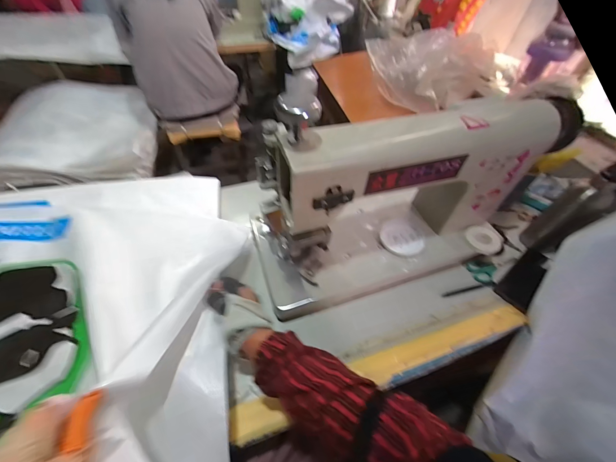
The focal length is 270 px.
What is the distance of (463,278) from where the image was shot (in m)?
0.596

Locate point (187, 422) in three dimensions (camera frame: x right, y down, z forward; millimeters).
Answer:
(-144, 229, 326)

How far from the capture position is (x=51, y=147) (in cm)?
104.2

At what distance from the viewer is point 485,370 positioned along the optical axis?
63.4 cm

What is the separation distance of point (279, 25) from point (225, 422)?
176.9 cm

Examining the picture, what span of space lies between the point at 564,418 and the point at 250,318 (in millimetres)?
605

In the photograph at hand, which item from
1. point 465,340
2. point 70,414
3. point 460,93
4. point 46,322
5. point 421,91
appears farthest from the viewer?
point 460,93

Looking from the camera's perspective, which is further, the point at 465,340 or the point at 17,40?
the point at 17,40

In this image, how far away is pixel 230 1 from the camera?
1539mm

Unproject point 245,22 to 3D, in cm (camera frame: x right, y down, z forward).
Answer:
(-36.3, -121.1, 158.0)

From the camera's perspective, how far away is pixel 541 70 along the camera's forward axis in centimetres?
85.3

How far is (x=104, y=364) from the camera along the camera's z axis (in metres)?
0.322

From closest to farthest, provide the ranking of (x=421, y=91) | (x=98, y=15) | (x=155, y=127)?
(x=421, y=91) → (x=155, y=127) → (x=98, y=15)

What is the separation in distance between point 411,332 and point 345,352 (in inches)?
5.32

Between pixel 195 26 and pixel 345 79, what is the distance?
82.5 centimetres

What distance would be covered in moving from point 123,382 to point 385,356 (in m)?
0.378

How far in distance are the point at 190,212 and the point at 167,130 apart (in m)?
0.901

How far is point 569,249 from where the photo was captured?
1.806 ft

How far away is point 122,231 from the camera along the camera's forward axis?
54.3cm

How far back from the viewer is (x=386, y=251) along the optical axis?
0.544 meters

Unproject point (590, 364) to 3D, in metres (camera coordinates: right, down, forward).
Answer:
(0.574, 0.270, 0.553)

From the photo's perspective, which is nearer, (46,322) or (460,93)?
(46,322)

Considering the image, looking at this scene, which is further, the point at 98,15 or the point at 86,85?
the point at 98,15
